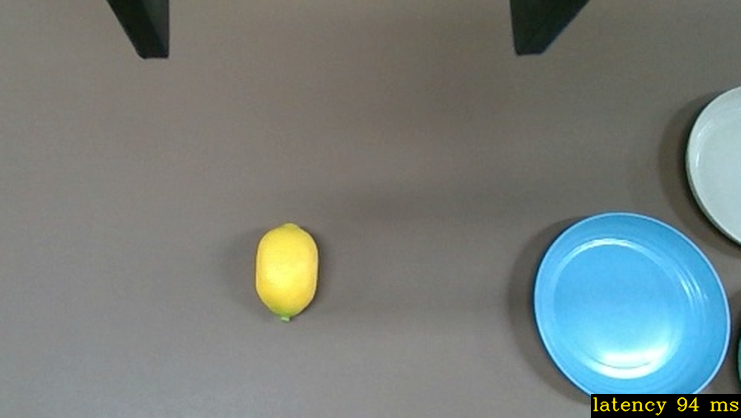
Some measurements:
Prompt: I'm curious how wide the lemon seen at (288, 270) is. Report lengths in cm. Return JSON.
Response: {"result_cm": 5.9}

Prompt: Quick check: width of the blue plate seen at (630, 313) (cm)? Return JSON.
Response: {"result_cm": 20.1}

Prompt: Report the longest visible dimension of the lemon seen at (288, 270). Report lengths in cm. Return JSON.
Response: {"result_cm": 9.3}

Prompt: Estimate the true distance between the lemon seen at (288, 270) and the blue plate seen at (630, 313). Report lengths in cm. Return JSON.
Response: {"result_cm": 35.8}

